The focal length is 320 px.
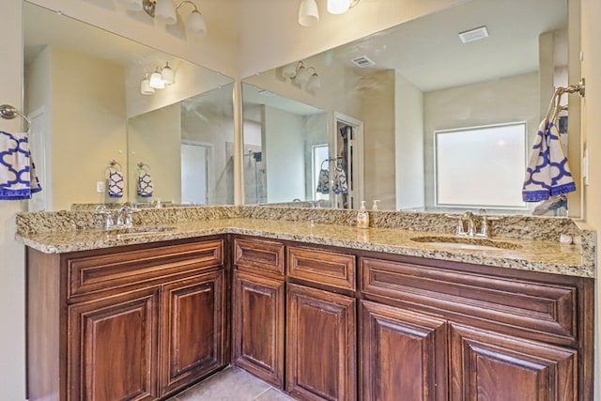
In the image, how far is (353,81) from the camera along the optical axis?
2.19 m

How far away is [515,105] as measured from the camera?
158 cm

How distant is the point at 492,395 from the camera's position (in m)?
1.13

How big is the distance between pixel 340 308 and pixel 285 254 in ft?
1.36

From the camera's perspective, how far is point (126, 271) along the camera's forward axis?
1.54 metres

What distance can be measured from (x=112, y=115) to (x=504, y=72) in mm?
2291

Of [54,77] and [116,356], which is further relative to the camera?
[54,77]

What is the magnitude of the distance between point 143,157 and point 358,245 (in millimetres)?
1663

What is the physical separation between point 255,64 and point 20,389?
259 cm

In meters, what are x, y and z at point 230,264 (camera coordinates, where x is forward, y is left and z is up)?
(2.01, 0.44, -0.40)

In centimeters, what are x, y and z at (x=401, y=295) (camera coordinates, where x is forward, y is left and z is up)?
(133, -42, -39)

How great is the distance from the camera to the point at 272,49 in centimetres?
260

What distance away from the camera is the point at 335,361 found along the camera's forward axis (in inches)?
60.2

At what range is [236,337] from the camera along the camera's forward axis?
6.53ft

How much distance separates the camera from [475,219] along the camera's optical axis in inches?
65.3

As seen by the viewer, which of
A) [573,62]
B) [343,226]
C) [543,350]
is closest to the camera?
[543,350]

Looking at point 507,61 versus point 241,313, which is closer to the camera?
point 507,61

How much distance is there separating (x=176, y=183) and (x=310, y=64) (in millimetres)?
1347

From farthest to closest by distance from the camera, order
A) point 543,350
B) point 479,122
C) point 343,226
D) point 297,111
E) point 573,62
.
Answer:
point 297,111
point 343,226
point 479,122
point 573,62
point 543,350

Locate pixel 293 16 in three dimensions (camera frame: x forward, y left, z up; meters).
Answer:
(2.46, 0.05, 1.41)

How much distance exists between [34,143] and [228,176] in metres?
1.33

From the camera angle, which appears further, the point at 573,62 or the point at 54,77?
the point at 54,77

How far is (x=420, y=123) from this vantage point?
189 centimetres
